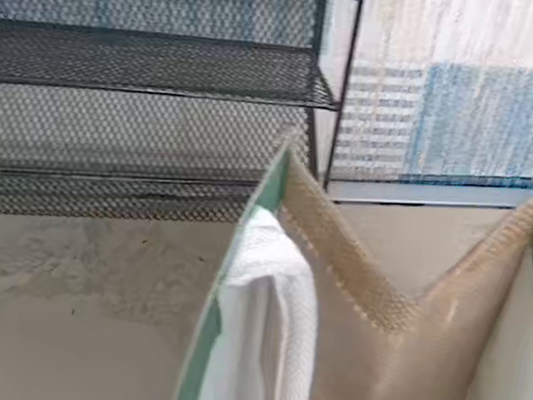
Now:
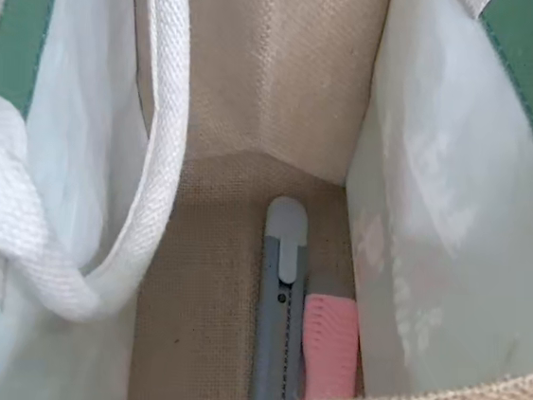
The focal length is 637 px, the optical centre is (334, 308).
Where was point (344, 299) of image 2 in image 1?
out of view
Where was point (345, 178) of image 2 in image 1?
out of view
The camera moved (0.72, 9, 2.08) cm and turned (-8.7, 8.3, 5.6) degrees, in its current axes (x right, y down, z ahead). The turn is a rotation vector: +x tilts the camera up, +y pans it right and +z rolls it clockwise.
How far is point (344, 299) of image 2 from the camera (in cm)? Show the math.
In image 1: out of view, so can't triangulate
Depth by eye ≈ 39.6 cm
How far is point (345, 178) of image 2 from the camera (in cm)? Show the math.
In image 1: out of view, so can't triangulate
Depth by eye ≈ 41.2 cm
